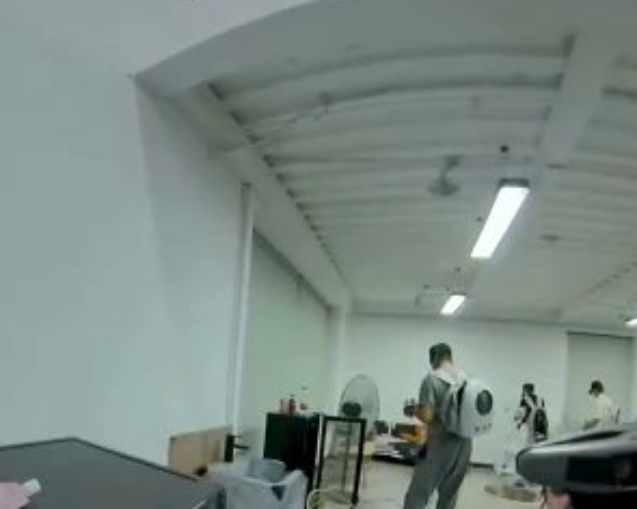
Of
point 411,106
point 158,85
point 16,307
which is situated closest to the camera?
point 16,307

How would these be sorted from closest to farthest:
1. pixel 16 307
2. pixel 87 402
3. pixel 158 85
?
pixel 16 307 < pixel 87 402 < pixel 158 85

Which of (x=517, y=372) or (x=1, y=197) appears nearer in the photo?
(x=1, y=197)

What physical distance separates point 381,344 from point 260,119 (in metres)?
4.825

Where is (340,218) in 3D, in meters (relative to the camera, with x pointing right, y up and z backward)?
(0.221, 0.363, -3.532)

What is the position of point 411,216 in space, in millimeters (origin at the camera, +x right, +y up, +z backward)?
(899, 381, -3388)

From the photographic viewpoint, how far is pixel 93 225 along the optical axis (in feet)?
3.613

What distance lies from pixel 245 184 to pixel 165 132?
907 mm

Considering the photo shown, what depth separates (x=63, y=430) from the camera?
2.534ft

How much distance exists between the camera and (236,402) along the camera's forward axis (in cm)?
193.1

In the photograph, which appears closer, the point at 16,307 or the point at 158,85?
the point at 16,307

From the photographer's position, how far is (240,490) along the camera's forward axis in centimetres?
131.7

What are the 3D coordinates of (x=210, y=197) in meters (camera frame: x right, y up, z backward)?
(-0.643, 0.376, -2.010)

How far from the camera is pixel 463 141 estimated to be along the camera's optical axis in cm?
230.1

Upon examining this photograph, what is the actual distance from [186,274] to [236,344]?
0.658 meters

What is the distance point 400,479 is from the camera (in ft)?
13.038

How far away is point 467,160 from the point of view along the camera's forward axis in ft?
8.164

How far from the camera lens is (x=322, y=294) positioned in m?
5.279

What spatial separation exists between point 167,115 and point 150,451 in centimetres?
174.5

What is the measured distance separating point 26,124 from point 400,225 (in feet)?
10.711

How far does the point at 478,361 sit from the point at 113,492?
20.798 feet

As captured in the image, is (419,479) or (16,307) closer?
(16,307)

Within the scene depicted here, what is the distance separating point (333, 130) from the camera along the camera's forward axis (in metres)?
2.311
